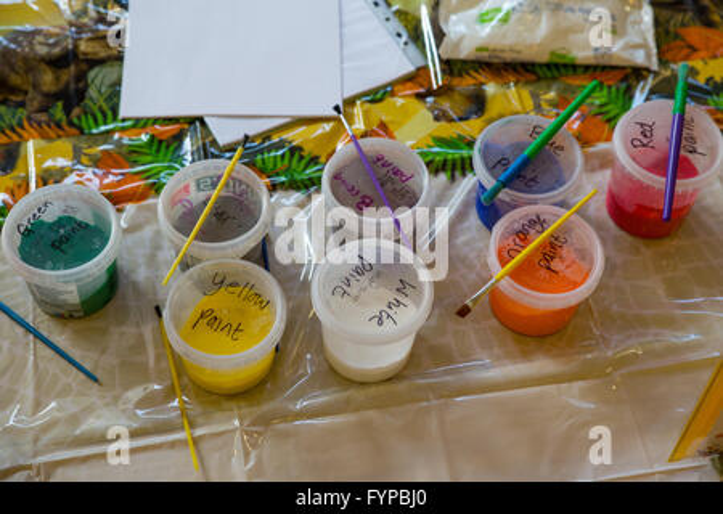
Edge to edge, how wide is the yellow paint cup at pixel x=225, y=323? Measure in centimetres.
9.9 centimeters.

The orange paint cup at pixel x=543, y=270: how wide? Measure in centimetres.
9.5 centimeters.

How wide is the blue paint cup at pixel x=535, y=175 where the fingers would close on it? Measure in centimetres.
9.6 centimeters.

